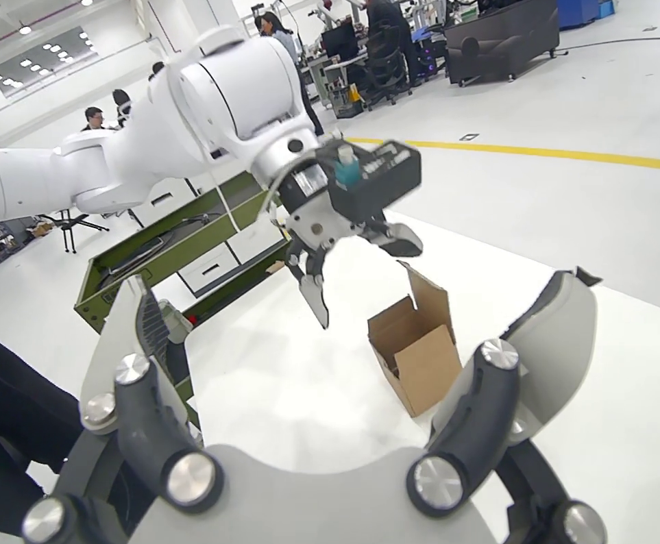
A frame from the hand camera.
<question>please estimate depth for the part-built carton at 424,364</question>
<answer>0.387 metres.</answer>
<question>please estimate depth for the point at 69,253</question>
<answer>3.387 metres.</answer>
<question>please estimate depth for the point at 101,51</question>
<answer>5.015 metres.</answer>
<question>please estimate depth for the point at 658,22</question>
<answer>3.023 metres.</answer>
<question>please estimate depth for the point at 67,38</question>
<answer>4.760 metres.</answer>
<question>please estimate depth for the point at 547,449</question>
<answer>0.343 metres.</answer>
